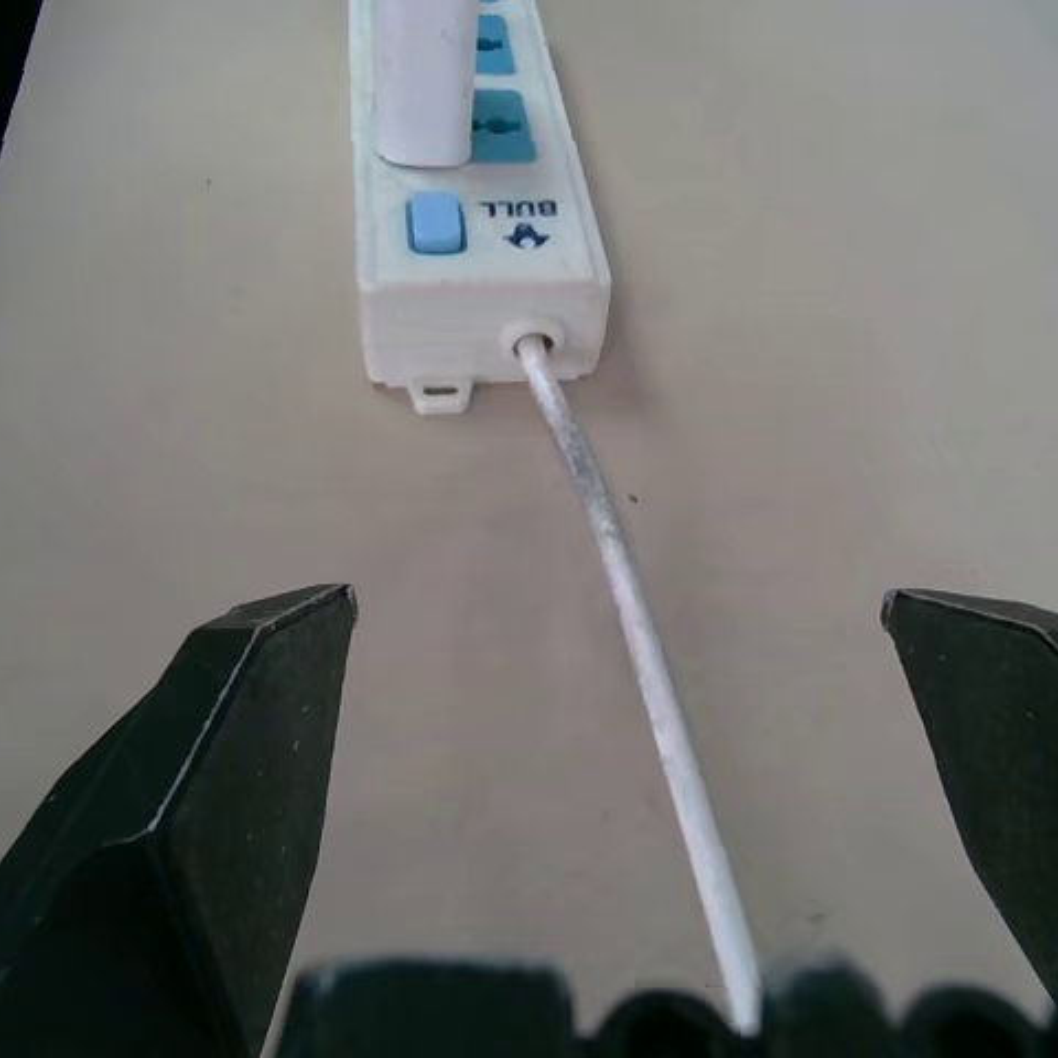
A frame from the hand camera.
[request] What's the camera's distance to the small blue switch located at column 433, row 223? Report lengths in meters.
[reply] approx. 0.186 meters
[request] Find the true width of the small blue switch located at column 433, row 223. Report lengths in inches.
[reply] approx. 0.5 inches
